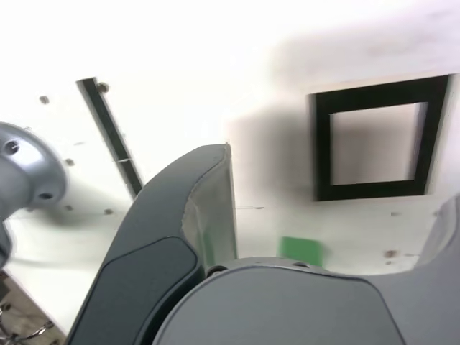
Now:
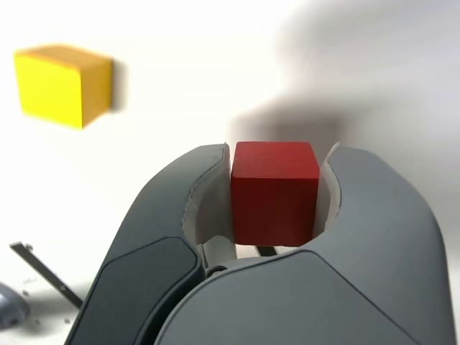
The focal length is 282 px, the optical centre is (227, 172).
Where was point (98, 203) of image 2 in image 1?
[239, 20]
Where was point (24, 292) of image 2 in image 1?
[67, 161]
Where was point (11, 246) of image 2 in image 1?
[78, 81]
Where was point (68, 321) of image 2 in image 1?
[109, 212]
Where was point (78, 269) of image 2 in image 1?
[158, 132]
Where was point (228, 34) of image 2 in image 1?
out of view
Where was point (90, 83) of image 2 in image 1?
out of view
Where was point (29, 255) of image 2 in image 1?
[97, 100]
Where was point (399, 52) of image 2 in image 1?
out of view
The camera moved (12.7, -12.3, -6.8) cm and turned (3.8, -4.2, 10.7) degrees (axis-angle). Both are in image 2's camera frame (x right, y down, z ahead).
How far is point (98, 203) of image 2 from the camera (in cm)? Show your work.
Same point in image 1: (239, 20)
Lens distortion: small
With the camera's turn undone = (239, 20) rotated by (-3.8, 4.2, -10.7) degrees = (233, 41)
Shift in y = 41 − 203 = -162 px
Pixels from centre = 41 − 172 = -131 px
Depth = (focal length × move down − pixels from centre × move ahead) / shift = (282 × (-12.3) − (-131) × (-6.8)) / (-162) = (-3468.6 − 890.8) / (-162) = -4359.4 / (-162) = 26.9 cm
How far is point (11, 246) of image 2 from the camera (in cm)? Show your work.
Same point in image 1: (78, 81)
Lens distortion: small
With the camera's turn undone = (78, 81) rotated by (-3.8, 4.2, -10.7) degrees = (94, 130)
Shift in y = 130 − 246 = -116 px
Pixels from centre = 130 − 172 = -42 px
Depth = (focal length × move down − pixels from centre × move ahead) / shift = (282 × (-12.3) − (-42) × (-6.8)) / (-116) = (-3468.6 − 285.6) / (-116) = -3754.2 / (-116) = 32.4 cm
